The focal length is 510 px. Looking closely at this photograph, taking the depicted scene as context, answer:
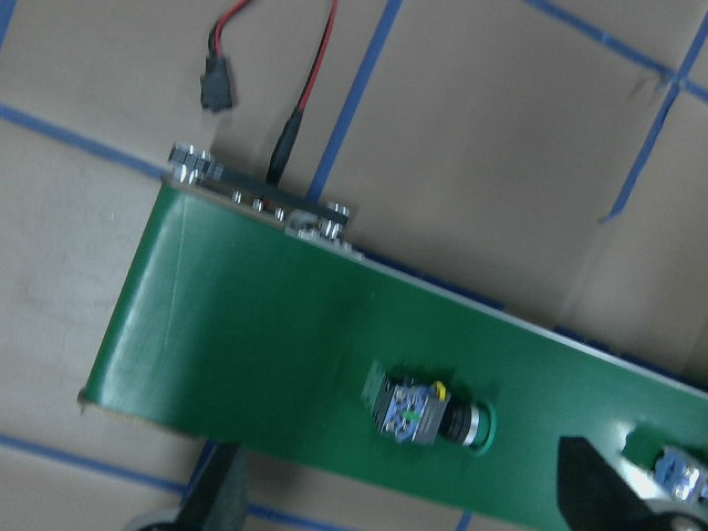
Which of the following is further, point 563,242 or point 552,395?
point 563,242

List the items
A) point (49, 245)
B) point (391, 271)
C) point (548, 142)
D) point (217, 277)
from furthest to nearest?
point (548, 142) → point (49, 245) → point (391, 271) → point (217, 277)

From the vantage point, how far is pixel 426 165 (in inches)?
16.01

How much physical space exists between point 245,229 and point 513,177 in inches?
8.94

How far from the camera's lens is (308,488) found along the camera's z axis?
1.438 feet

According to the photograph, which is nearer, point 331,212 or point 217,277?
point 217,277

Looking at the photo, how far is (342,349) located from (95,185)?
214mm

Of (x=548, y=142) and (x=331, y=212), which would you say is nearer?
(x=331, y=212)

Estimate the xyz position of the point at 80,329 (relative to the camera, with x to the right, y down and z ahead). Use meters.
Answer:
(-0.209, 0.046, 0.386)

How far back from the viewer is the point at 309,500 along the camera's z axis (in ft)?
1.446

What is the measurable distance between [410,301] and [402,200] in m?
0.097

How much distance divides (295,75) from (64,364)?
0.279m

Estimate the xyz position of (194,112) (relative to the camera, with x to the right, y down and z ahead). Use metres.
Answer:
(-0.118, -0.113, 0.372)

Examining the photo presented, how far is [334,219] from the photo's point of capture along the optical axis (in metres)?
0.361

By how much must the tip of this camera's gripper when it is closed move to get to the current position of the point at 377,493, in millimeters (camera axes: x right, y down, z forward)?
(6, 141, 290)

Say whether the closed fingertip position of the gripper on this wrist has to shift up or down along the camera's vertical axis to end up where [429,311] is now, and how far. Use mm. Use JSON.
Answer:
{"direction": "up", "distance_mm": 27}

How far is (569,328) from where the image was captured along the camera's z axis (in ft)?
1.481

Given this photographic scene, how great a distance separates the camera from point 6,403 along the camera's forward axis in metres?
0.387

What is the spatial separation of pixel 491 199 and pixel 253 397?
242mm

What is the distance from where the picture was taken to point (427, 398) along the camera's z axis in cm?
34.9

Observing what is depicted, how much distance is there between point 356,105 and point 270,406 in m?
0.229

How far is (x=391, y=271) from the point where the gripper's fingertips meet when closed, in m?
0.195

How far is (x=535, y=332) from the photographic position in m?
0.368

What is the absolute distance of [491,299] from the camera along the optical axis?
17.14 inches

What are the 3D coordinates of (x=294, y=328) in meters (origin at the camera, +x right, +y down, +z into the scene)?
(-0.041, 0.040, 0.339)

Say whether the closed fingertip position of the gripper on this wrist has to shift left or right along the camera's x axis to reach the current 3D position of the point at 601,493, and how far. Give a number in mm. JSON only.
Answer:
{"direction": "right", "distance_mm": 44}

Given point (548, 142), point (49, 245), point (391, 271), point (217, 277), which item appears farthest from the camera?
point (548, 142)
